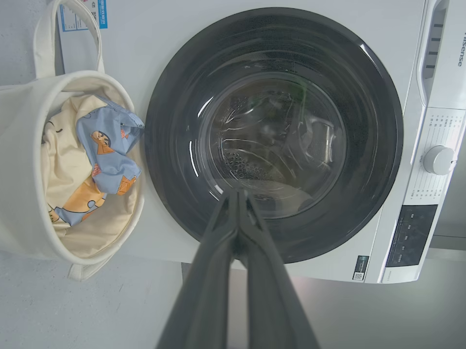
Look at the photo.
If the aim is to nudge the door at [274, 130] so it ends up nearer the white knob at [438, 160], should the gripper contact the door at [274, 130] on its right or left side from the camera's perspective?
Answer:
left
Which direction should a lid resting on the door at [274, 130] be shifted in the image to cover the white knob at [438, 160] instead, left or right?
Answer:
right
